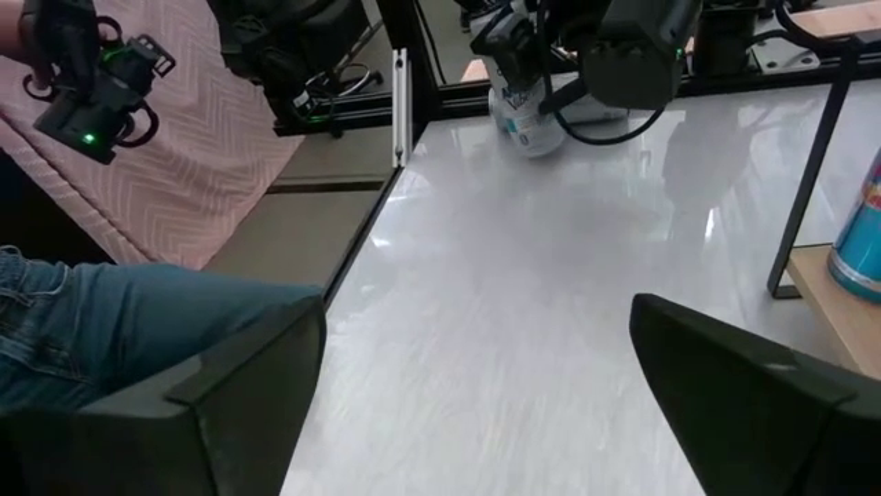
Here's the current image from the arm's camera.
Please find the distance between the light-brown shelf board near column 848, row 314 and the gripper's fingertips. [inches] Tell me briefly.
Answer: 10.3 inches in a straight line.
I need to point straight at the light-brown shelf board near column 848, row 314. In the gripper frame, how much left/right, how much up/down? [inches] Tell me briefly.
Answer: Go 8.7 inches right and 2.6 inches down.
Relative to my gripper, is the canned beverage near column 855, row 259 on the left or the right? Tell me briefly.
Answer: Looks like right.
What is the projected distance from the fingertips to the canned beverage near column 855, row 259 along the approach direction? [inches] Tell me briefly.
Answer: Approximately 5.2 inches.
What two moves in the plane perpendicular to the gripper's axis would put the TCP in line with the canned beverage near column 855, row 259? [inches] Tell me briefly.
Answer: Move 8.7 inches right and 1.4 inches down.
